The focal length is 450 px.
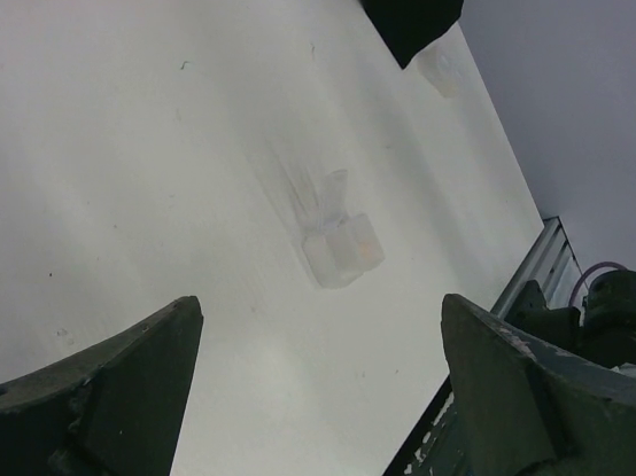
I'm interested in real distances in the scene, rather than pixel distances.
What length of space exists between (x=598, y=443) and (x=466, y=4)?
76.2 cm

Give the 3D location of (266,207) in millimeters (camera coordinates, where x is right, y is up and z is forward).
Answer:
(-34, 21, 300)

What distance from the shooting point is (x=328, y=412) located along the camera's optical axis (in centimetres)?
29.0

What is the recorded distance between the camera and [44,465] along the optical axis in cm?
6.5

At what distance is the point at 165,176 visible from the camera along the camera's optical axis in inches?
10.02

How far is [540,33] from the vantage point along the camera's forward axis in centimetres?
64.5

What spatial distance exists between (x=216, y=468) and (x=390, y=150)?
30.7cm

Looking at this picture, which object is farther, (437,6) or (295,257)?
(437,6)

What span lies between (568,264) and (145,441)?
746 millimetres

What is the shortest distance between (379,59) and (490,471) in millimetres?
427

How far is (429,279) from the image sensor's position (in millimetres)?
414

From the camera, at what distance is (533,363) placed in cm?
8.7

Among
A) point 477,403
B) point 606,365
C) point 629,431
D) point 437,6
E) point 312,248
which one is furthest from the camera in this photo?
point 437,6

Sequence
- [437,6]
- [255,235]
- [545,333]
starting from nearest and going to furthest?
[255,235]
[545,333]
[437,6]

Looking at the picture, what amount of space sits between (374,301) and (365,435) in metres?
0.099

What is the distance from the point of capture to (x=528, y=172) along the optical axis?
2.389 ft

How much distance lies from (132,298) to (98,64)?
0.128 meters

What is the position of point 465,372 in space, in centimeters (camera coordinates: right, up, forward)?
(4.0, -3.6, 12.0)

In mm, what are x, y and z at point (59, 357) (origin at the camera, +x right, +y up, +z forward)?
(-113, -52, 195)

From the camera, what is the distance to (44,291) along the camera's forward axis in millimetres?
198

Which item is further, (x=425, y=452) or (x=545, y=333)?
(x=545, y=333)

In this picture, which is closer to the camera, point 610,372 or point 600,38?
point 610,372

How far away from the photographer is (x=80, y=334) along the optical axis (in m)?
0.203
